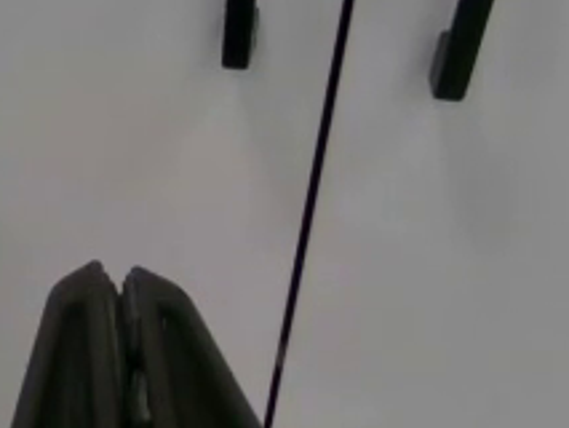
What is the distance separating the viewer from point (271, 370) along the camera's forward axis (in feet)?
1.40

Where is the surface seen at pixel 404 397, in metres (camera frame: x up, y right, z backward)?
(-0.087, 0.055, -0.427)

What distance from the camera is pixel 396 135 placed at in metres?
0.35

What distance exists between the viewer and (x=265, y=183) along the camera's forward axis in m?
0.37

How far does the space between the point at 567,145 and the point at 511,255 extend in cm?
5.1

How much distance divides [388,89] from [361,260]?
0.08 meters

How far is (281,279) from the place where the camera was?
399 millimetres

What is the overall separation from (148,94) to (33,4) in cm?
5.9

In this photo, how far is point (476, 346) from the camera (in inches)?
15.99

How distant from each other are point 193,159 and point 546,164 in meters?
0.13

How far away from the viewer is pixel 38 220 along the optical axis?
0.40 metres

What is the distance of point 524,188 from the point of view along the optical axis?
36.3cm

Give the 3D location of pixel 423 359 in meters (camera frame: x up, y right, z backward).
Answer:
(-0.067, 0.061, -0.414)

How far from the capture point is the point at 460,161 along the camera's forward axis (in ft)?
1.17

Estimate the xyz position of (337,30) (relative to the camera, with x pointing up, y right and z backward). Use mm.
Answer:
(64, 17, -334)

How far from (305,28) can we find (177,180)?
0.09 meters

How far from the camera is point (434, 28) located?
0.32 meters
